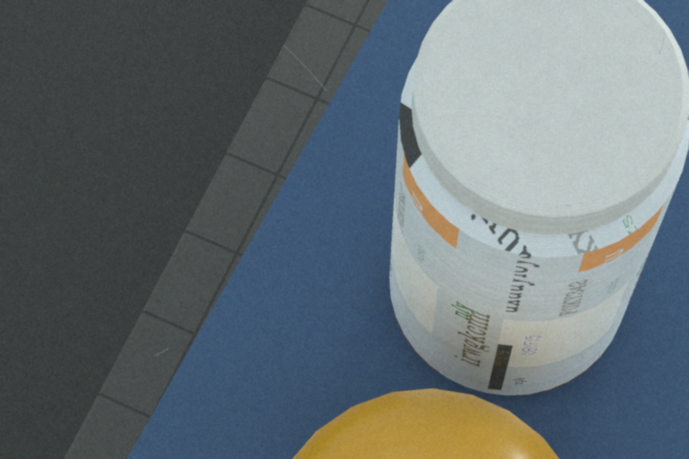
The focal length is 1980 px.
Q1. Check: the jar seen at (532,183) nearer than 20 cm to camera?
A. No
B. Yes
A1. A

Q2. So how much further back is pixel (27,122) than pixel (644,401), then?
A. 108.1 cm
B. 188.1 cm
A2. A

Q3. Can you tell how far pixel (288,395) is from the camera?
A. 110.3 cm
B. 218.0 cm
C. 28.2 cm
D. 55.8 cm
A3. D

Q4. Which sits closer to the camera, pixel (527,51) or pixel (265,427), in this frame?
A. pixel (527,51)
B. pixel (265,427)
A4. A

Q5. Need the farther of pixel (151,403) and pixel (539,346) from the camera.
A. pixel (539,346)
B. pixel (151,403)
A5. B

Q6. Quick check: how far is the jar seen at (532,183) from pixel (527,51)?
A. 5.8 cm
B. 3.2 cm
A6. B

